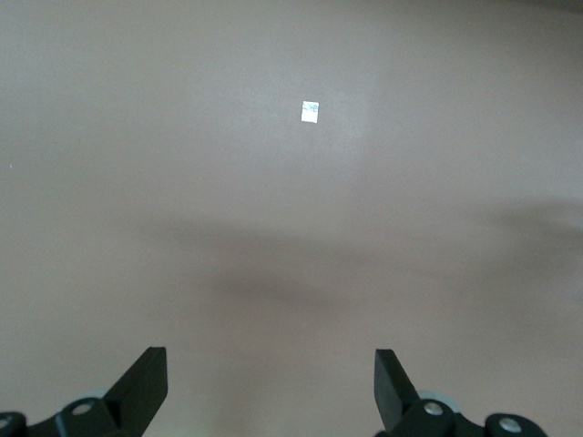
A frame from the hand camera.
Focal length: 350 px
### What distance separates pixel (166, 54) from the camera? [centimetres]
53.0 cm

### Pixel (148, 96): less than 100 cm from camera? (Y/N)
Y

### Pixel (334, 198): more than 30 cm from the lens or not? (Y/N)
Y

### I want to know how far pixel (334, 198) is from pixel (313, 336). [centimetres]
24.2 cm

